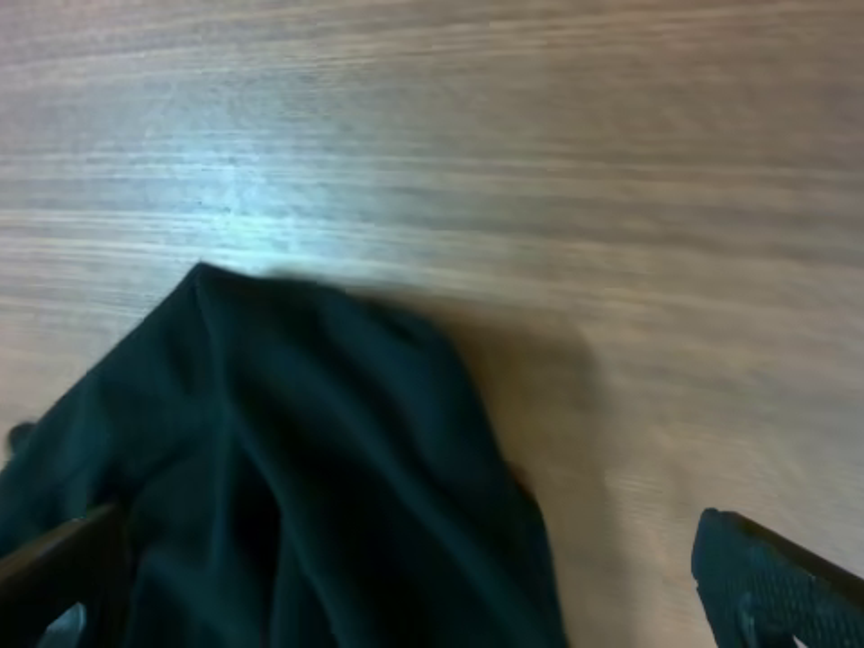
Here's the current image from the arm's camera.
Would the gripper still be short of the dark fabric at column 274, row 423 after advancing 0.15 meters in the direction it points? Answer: No
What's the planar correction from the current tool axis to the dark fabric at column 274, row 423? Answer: Left: 0.049 meters; down: 0.036 meters
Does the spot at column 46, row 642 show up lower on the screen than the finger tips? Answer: Yes
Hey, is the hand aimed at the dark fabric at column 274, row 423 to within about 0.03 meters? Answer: No
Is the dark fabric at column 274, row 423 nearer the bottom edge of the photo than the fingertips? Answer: No
